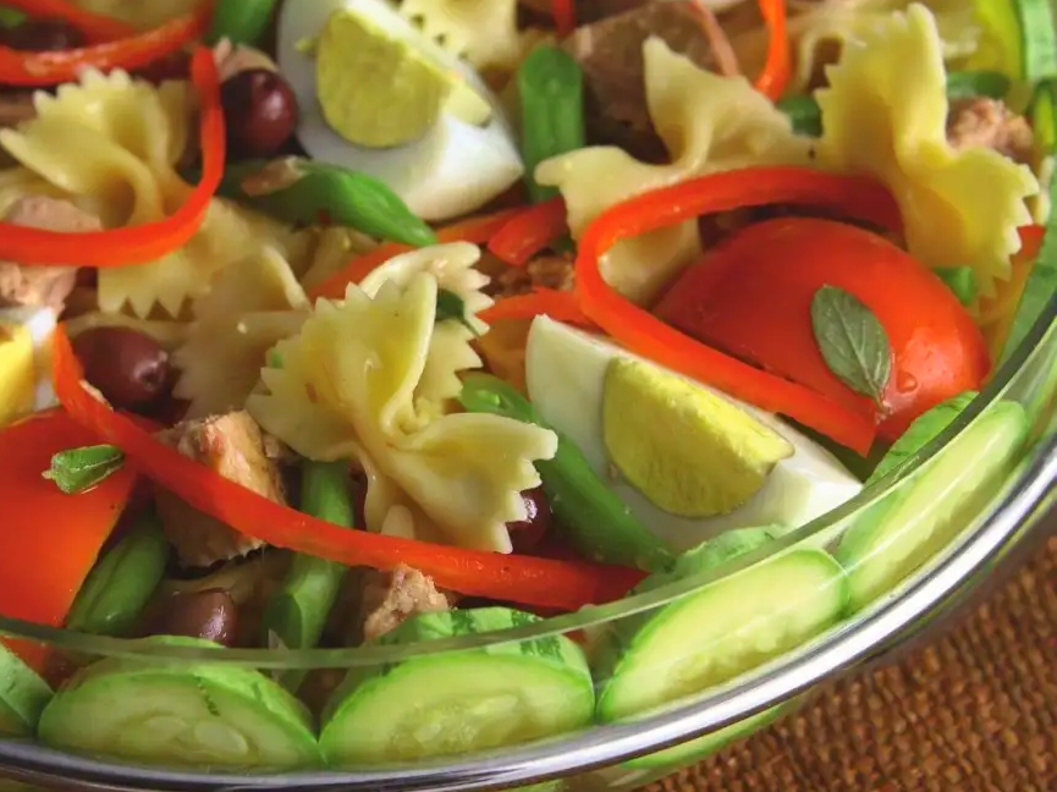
Find the depth of the red tomato wedge @ column 780, row 319.
approx. 31.6 cm
Please tell me the depth of the cucumber slice with green skin @ column 181, row 715 as seen from the camera.
approx. 26.4 cm
Are the camera and the red pepper ring @ column 319, row 532 separated by more than 20 cm? Return a boolean.
true
Depth to the bow tie pasta @ column 387, row 422, please.
approx. 30.2 cm
Please tell me the depth of the green bean piece @ column 307, row 570 as seen from the camera.
approx. 28.6 cm
Tell me the distance between the red pepper ring @ column 319, row 532 and the red tomato wedge @ column 780, row 319.
approx. 8.6 cm
Which one is closer up, the hard boiled egg wedge @ column 677, row 441 or the surface at column 485, row 43?
the hard boiled egg wedge @ column 677, row 441
The surface at column 551, row 241 is how far from the camera?
approx. 34.5 cm
